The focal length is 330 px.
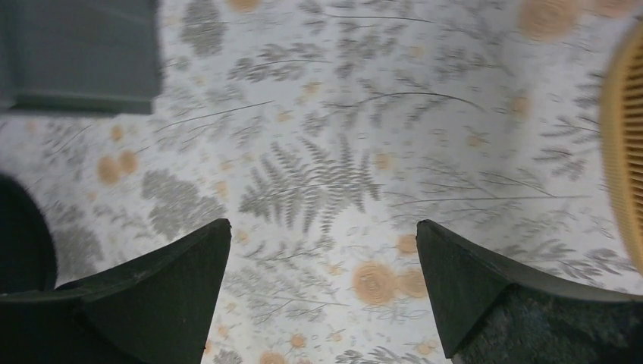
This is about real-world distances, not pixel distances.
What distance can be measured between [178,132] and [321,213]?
193 millimetres

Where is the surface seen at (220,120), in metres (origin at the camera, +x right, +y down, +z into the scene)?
(-0.112, -0.070, 0.352)

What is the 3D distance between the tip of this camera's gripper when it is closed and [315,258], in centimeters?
19.9

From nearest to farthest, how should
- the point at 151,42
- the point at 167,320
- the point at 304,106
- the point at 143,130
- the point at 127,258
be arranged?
1. the point at 167,320
2. the point at 304,106
3. the point at 151,42
4. the point at 143,130
5. the point at 127,258

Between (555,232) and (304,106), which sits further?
(304,106)

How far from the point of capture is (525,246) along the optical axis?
10.63 inches

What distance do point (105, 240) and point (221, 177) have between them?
224mm

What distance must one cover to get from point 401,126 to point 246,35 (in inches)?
7.06

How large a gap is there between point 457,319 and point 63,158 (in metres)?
0.542

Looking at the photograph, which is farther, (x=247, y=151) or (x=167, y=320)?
(x=247, y=151)

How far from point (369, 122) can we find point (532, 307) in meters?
0.245

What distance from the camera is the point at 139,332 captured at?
7.7cm

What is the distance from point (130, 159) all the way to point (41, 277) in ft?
0.856

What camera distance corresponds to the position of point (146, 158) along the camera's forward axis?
39.8 cm

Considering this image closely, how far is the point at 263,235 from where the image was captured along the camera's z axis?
1.175 ft

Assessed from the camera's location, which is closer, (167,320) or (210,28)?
(167,320)

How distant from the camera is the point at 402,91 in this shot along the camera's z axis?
283 mm

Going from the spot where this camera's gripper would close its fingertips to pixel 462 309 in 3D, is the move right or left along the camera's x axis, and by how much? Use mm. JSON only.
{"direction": "right", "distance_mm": 43}

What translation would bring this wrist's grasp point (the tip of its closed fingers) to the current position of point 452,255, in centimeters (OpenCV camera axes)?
(4.3, 0.5, -4.1)

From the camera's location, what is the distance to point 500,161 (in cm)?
26.6

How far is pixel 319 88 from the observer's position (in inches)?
12.13

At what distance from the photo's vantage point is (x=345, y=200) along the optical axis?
31.8 centimetres

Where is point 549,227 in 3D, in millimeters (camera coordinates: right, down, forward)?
(181, 33, 262)

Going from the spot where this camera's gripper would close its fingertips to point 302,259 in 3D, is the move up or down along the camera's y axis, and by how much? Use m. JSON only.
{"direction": "down", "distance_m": 0.060}

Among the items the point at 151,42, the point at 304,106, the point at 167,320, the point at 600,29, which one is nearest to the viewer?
the point at 167,320

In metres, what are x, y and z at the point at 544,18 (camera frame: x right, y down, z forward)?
(0.163, -0.124, 0.240)

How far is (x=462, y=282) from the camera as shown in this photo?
100 millimetres
